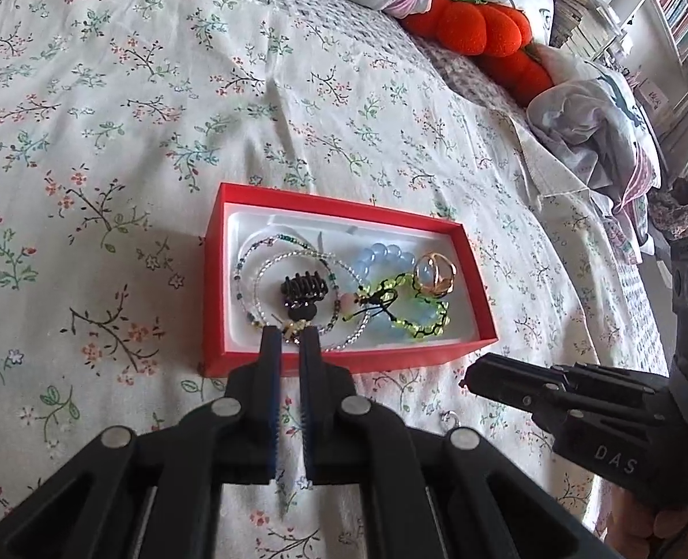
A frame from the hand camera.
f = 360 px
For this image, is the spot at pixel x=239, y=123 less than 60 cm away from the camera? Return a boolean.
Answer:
True
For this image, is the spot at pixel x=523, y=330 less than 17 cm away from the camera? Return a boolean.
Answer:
False
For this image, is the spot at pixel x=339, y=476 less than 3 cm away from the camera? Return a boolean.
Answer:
False
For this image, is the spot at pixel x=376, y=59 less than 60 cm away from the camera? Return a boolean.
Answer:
True
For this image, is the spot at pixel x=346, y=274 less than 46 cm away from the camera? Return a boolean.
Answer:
True
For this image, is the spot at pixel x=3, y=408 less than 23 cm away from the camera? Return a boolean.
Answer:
True
